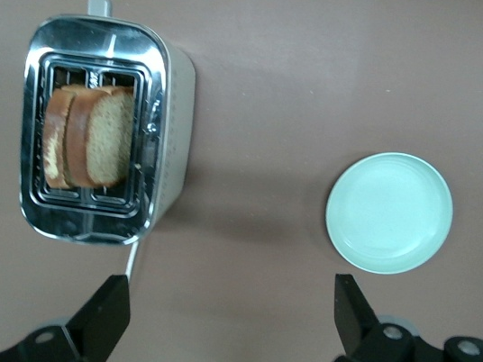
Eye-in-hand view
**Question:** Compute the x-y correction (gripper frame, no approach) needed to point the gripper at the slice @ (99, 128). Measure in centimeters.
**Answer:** 14.3cm to the left / 6.7cm up

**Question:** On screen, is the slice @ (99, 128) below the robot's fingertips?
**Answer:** no

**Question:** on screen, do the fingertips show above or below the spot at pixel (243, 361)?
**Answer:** above

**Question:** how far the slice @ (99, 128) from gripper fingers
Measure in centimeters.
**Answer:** 24.2cm

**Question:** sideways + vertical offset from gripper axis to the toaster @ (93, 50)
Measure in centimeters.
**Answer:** 15.6cm to the left / 14.6cm up

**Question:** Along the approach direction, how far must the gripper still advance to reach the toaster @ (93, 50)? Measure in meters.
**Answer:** 0.205m

